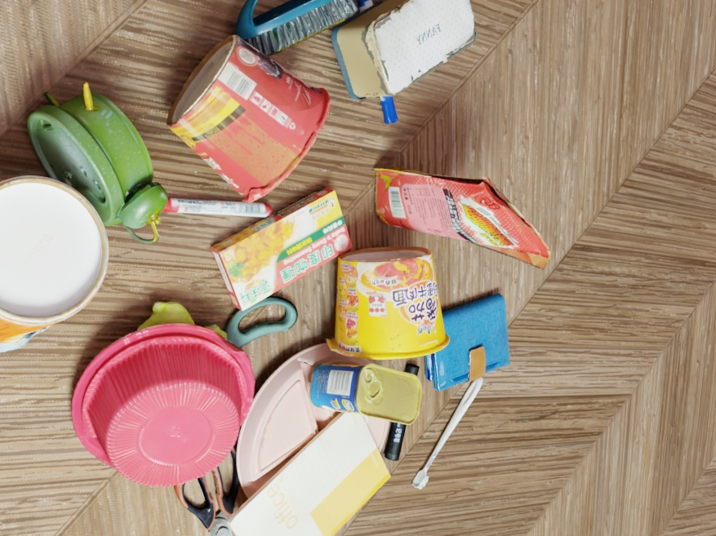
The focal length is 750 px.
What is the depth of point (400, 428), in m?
0.985
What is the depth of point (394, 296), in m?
0.815
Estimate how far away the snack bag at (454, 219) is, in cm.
83.5
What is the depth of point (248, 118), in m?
0.674
